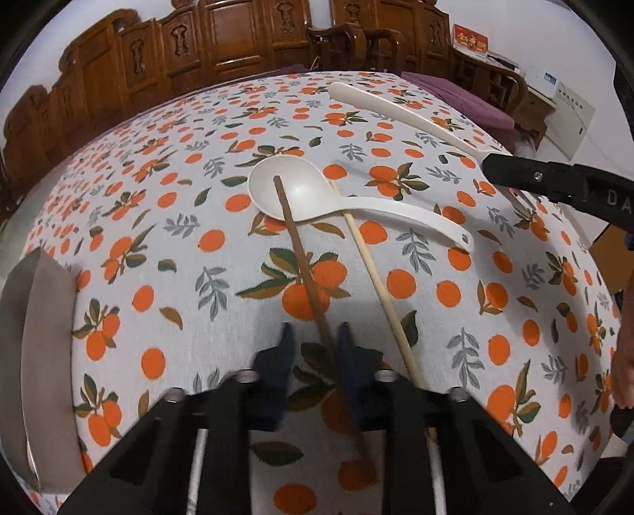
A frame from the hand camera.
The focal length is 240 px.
(1) Which is the more faraway one, the white ladle seen at column 317, row 198 or the orange-print tablecloth seen at column 178, row 277?
Solution: The white ladle.
(2) Which is the more faraway one, the point at column 425, row 348 or the dark brown chopstick seen at column 305, row 273?
Solution: The dark brown chopstick seen at column 305, row 273.
(3) Which is the more faraway one, the point at column 241, row 350 or the point at column 525, row 245?
Solution: The point at column 525, row 245.
(4) Which is the more faraway one, the point at column 437, row 95 or the pale chopstick seen at column 377, row 285?
Solution: The point at column 437, row 95.
(5) Which is the more faraway one, the point at column 223, row 124 or the point at column 168, row 380?
Solution: The point at column 223, row 124.
